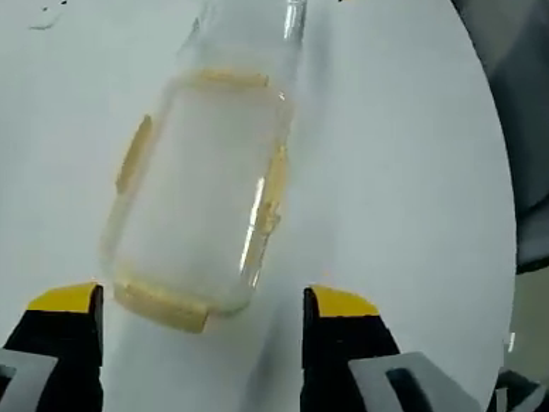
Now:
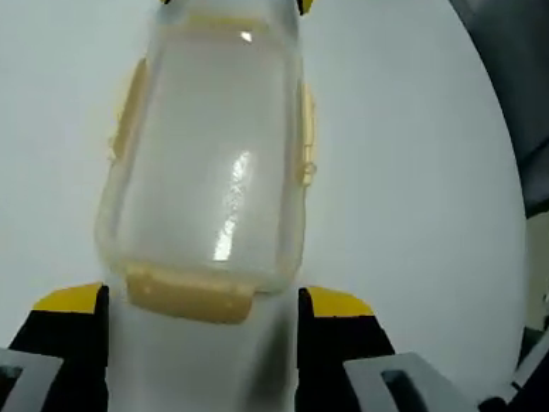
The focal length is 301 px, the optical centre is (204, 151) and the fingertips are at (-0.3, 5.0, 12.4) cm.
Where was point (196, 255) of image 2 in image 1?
[171, 275]
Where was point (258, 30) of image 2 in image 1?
[259, 86]
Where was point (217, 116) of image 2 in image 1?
[209, 163]
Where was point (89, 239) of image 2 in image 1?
[94, 252]
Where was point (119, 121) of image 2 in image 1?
[124, 160]
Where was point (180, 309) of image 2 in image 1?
[158, 317]
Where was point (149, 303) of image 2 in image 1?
[134, 309]
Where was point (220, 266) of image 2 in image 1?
[187, 286]
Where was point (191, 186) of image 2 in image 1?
[179, 219]
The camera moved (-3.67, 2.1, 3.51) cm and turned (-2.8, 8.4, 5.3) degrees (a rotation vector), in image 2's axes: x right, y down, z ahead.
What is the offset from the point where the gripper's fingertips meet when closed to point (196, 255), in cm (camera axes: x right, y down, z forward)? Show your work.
In image 1: (171, 275)
Lens distortion: small
With the camera's turn undone = (171, 275) rotated by (2.8, -8.4, -5.3) degrees = (138, 265)
Parallax in x = 138 − 196 = -58 px
Pixels from centre = 138 − 204 = -66 px
Depth = (focal length × move right − pixels from centre × move ahead) ÷ parallax = (301 × (-3.67) − (-66) × 3.51) ÷ (-58) = (-1104.67 − (-231.66)) ÷ (-58) = -873.01 ÷ (-58) = 15.1 cm
Right of the camera ≈ -0.4 cm
Down from the camera ≈ 5.4 cm
From the fingertips = (right, down, depth) − fingertips = (-0.4, 5.4, 15.1) − (-0.3, 5.0, 12.4) = (-0.1, 0.4, 2.7) cm
Between the fingers? no
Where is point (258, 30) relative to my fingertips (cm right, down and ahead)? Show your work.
In image 1: (259, 86)
Lens distortion: small
With the camera's turn undone = (259, 86) rotated by (2.8, -8.4, -5.3) degrees = (208, 69)
Parallax in x = 208 − 258 = -50 px
Pixels from centre = 208 − 204 = 4 px
Depth = (focal length × move right − pixels from centre × move ahead) ÷ parallax = (301 × (-3.67) − 4 × 3.51) ÷ (-50) = (-1104.67 − 14.04) ÷ (-50) = -1118.71 ÷ (-50) = 22.4 cm
Right of the camera ≈ 4.3 cm
Down from the camera ≈ -9.7 cm
From the fingertips = (right, down, depth) − fingertips = (4.3, -9.7, 22.4) − (-0.3, 5.0, 12.4) = (4.6, -14.7, 10.0) cm
Between the fingers? no
